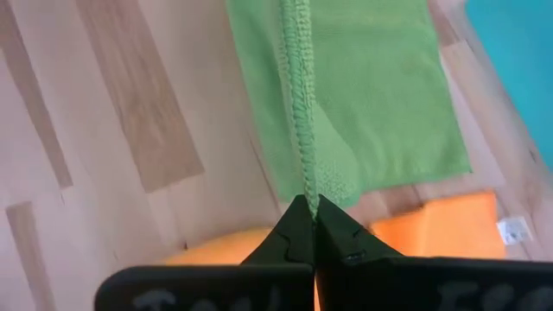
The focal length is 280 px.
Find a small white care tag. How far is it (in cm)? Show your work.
Location: (513, 229)
Edges: (510, 217), (517, 243)
Size in pixels = sqrt((517 - 510)^2 + (243 - 217)^2) = 27 px
Real size: about 2.4 cm
Depth = focal length * real size / size in pixels = 280 * 2.4 / 27 = 24.9 cm
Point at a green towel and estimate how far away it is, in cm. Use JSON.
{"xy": [356, 122], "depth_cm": 25.5}
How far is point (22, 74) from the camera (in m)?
0.212
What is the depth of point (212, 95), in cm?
23.5
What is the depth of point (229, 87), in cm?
23.8
